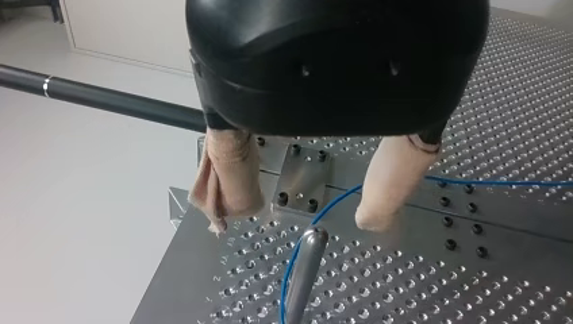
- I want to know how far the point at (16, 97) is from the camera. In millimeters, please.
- 1591 mm
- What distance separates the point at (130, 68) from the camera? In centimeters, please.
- 179 cm
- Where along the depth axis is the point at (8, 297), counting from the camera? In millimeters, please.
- 1025 mm
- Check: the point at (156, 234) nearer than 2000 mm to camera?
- yes
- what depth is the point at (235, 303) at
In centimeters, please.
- 33 cm
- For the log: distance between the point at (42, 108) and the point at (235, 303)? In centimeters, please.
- 157 cm
